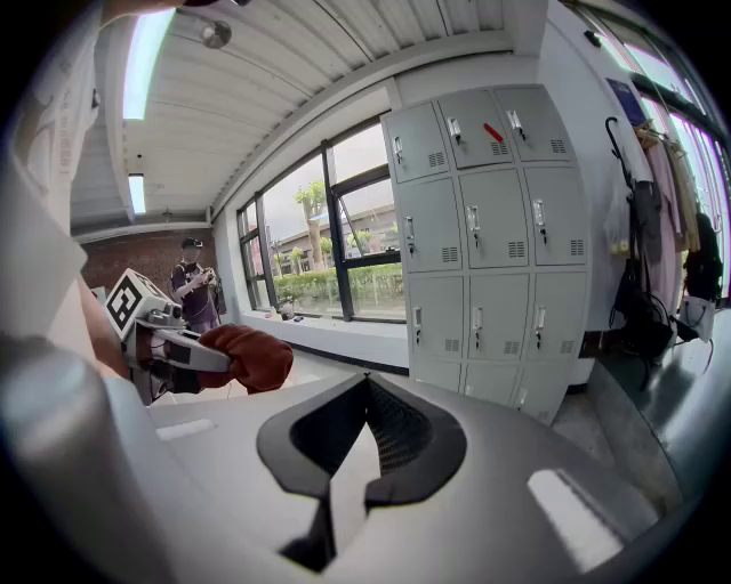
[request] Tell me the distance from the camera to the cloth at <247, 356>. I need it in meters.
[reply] 0.171 m
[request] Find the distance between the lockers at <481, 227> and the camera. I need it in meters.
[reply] 0.623 m
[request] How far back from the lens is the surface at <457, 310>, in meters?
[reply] 0.737 m
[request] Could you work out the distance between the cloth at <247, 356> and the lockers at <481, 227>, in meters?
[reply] 0.834 m
